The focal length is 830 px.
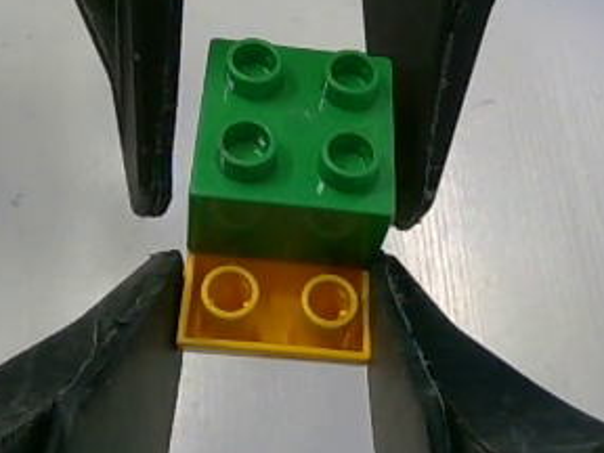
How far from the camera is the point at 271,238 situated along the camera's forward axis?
0.431 ft

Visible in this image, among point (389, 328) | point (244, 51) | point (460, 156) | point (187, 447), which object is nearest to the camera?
point (389, 328)

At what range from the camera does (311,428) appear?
45.3cm

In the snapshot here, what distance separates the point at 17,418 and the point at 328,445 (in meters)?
0.386

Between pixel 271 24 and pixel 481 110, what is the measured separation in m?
0.148

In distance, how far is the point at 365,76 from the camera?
136mm

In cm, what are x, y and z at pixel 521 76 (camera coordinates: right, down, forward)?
(13.6, -9.3, 50.5)

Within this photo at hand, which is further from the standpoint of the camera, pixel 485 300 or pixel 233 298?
pixel 485 300

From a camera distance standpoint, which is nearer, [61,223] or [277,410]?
[277,410]

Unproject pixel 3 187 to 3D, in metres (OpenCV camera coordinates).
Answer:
(-0.188, -0.025, 0.517)

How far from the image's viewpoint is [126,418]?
0.334ft

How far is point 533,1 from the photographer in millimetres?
520

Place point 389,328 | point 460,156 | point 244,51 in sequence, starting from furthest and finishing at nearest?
1. point 460,156
2. point 244,51
3. point 389,328

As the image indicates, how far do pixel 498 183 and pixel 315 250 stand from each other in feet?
1.214

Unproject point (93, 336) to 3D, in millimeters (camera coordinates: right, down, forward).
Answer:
(-26, 14, 104)

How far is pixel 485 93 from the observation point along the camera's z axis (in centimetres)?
50.4

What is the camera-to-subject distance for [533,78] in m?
0.504

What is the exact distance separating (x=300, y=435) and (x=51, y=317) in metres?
0.162

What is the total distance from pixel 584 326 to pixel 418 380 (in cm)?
39.4

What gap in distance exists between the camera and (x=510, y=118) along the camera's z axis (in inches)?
19.57

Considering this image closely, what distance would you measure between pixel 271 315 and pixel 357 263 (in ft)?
0.054

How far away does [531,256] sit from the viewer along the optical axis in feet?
1.540
